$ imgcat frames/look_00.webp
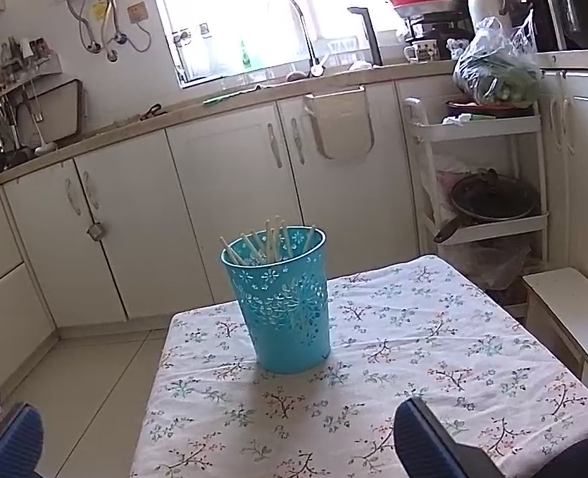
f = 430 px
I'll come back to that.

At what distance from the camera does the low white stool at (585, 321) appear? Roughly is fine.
In this image, the depth of the low white stool at (585, 321) is roughly 0.7 metres.
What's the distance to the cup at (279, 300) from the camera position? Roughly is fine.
The camera's distance to the cup at (279, 300) comes out to 0.5 metres.
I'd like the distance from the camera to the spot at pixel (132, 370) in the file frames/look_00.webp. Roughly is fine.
The spot at pixel (132, 370) in the file frames/look_00.webp sits 1.4 metres from the camera.
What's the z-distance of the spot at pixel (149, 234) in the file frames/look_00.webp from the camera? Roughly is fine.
Measured from the camera, the spot at pixel (149, 234) in the file frames/look_00.webp is 1.5 metres away.
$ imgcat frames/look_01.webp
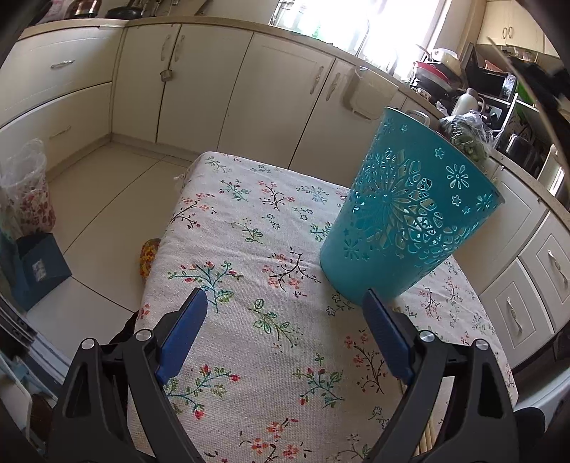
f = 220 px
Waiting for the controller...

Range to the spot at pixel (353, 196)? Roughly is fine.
The scene depth at the spot at pixel (353, 196) is 0.2 metres.
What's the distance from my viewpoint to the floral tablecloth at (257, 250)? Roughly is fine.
Along the camera's viewing axis, the floral tablecloth at (257, 250) is 0.2 metres out.
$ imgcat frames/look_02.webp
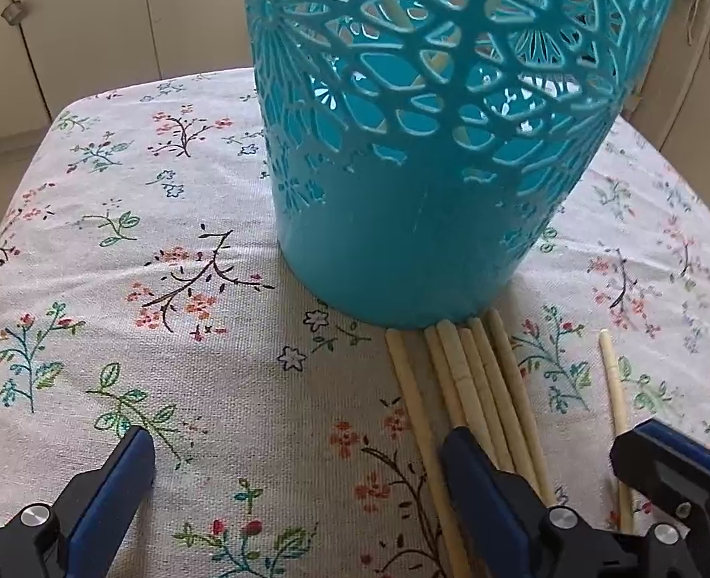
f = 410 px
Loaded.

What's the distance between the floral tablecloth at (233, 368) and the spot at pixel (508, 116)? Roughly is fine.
The floral tablecloth at (233, 368) and the spot at pixel (508, 116) are 0.1 metres apart.
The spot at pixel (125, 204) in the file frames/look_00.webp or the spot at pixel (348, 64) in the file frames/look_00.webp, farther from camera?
Between the spot at pixel (125, 204) in the file frames/look_00.webp and the spot at pixel (348, 64) in the file frames/look_00.webp, the greater distance from the camera belongs to the spot at pixel (348, 64) in the file frames/look_00.webp.
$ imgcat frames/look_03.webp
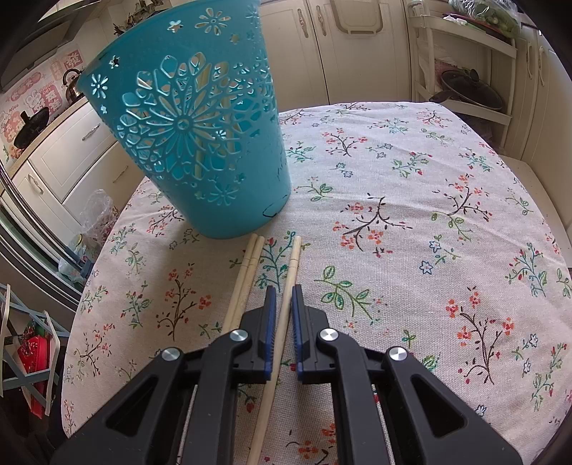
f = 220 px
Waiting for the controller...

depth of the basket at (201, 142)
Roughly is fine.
Measured from the camera, the basket at (201, 142) is 0.1 metres away.
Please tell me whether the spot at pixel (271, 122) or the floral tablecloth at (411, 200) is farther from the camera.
Depth comparison of the spot at pixel (271, 122) and the floral tablecloth at (411, 200): the farther is the floral tablecloth at (411, 200).
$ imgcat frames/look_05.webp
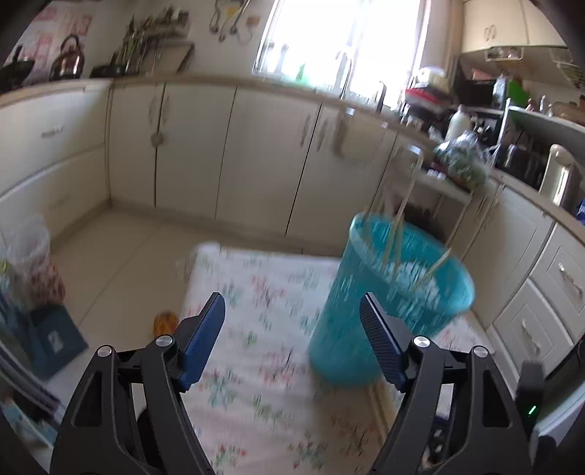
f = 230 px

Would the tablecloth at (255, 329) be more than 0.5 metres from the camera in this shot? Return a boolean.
false
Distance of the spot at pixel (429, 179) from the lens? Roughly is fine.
The image puts the spot at pixel (429, 179) at a depth of 0.7 metres.
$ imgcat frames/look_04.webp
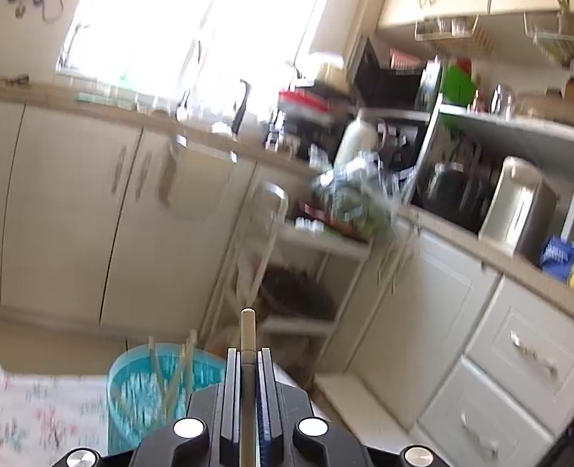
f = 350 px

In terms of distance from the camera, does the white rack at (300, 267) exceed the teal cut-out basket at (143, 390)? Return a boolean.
true
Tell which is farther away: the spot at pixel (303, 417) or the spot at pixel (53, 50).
Between the spot at pixel (303, 417) and the spot at pixel (53, 50), the more distant from the lens is the spot at pixel (53, 50).
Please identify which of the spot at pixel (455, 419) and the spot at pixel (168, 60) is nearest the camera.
Checking the spot at pixel (455, 419) against the spot at pixel (168, 60), the one with less depth is the spot at pixel (455, 419).
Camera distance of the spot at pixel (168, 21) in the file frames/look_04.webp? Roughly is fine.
Along the camera's viewing axis, the spot at pixel (168, 21) in the file frames/look_04.webp is 1.3 metres out.
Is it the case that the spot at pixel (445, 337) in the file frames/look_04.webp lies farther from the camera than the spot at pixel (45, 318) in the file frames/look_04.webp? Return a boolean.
false
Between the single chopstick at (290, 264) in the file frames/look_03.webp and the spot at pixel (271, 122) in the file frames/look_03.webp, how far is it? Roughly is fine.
The distance from the spot at pixel (271, 122) in the file frames/look_03.webp to the single chopstick at (290, 264) in the file frames/look_03.webp is 0.1 metres.
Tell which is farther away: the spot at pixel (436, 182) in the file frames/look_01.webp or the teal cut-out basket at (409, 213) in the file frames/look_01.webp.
When the spot at pixel (436, 182) in the file frames/look_01.webp and the teal cut-out basket at (409, 213) in the file frames/look_01.webp are compared by camera distance, the farther is the teal cut-out basket at (409, 213) in the file frames/look_01.webp.
